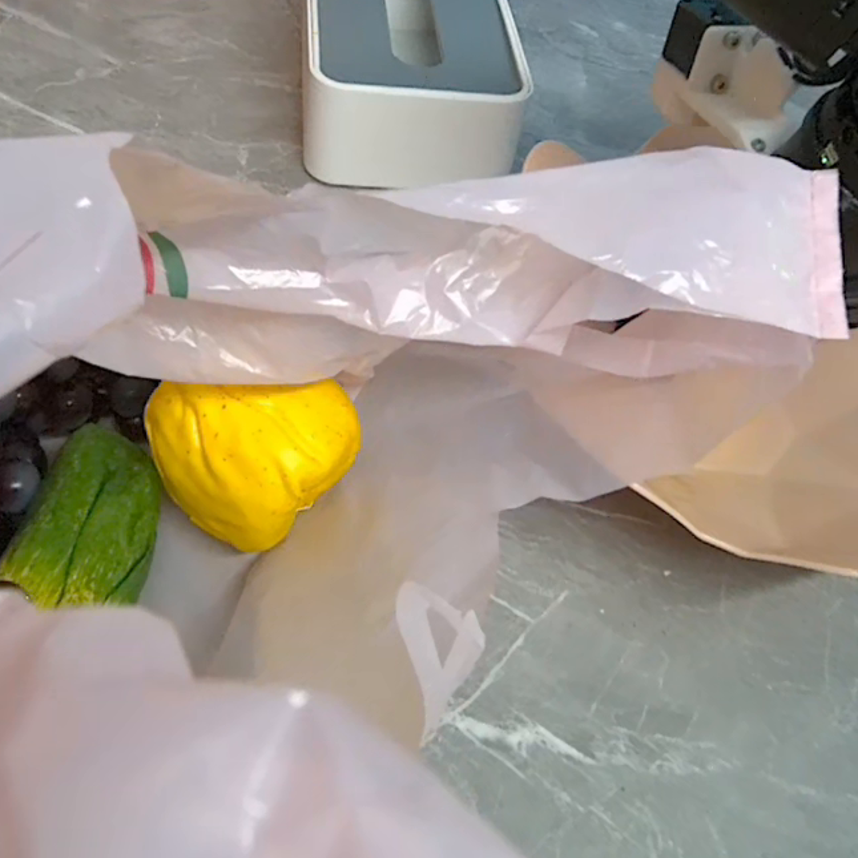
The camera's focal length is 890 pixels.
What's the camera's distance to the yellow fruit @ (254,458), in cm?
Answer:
30.6 cm
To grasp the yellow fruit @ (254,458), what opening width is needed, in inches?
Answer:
2.7 in
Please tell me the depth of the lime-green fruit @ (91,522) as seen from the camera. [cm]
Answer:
29.4 cm
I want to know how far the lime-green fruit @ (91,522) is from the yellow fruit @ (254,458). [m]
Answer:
0.057 m
